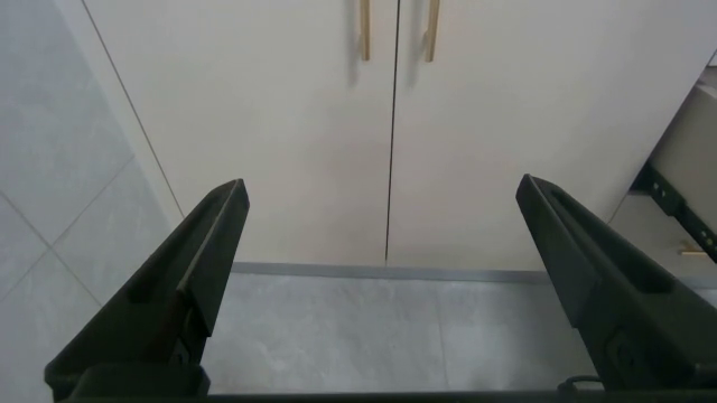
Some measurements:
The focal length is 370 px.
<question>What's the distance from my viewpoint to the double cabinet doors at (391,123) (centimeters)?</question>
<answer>about 53.9 centimeters</answer>
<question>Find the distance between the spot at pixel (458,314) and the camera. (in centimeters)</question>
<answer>about 80.7 centimeters</answer>
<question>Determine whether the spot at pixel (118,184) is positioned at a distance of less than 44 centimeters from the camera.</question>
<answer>no</answer>
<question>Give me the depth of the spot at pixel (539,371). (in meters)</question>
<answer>about 0.716 meters</answer>
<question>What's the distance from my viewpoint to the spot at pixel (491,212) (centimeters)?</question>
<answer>about 64.5 centimeters</answer>
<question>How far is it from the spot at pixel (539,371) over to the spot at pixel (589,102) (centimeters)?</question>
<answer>about 52.6 centimeters</answer>
